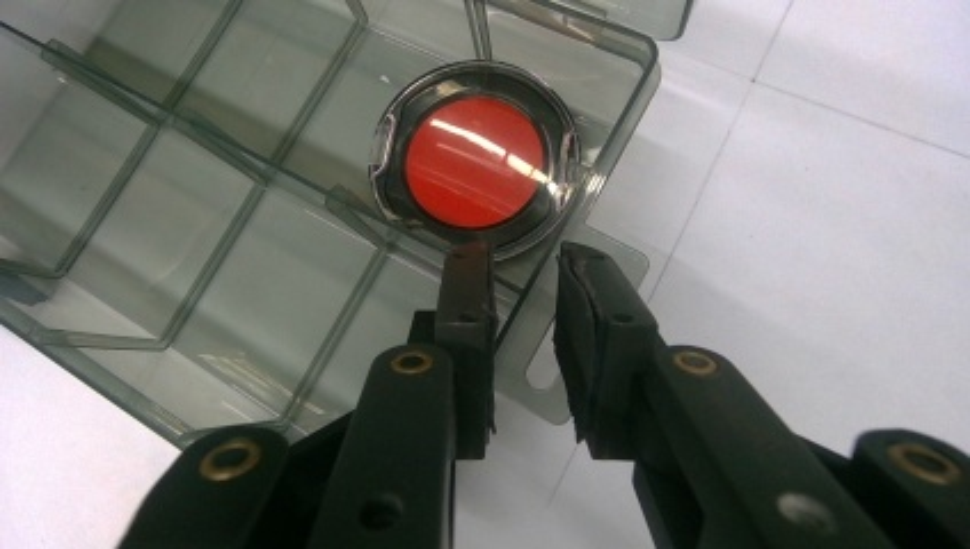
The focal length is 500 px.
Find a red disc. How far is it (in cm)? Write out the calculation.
Pixel: (476, 156)
Edges: (426, 211), (523, 113)
Span in pixels = √((523 - 426)² + (211 - 113)²) = 138 px
True span ≈ 3.7 cm
Distance from the camera = focal length · true span / span in pixels = 500 · 3.7 / 138 = 13.4 cm
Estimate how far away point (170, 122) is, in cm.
17.0
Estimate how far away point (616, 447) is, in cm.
8.2
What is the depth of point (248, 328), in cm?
15.2
